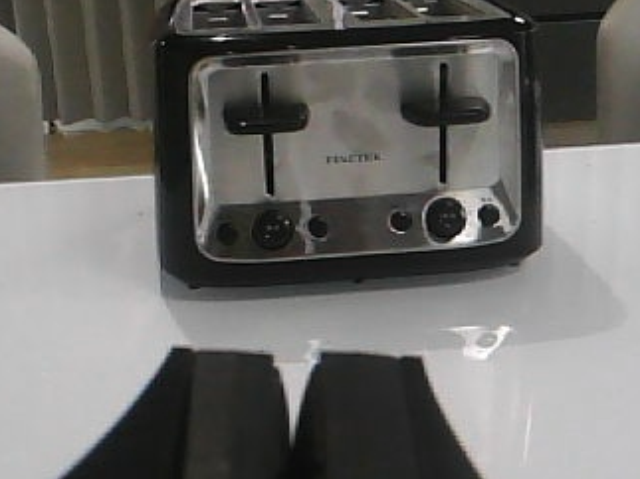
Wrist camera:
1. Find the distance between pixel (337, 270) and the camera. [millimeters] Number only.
645
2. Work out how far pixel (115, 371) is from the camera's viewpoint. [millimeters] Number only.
560
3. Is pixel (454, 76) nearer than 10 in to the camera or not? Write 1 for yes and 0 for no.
0
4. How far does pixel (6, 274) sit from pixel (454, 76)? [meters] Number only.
0.35
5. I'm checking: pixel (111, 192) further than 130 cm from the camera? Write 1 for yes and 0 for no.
0
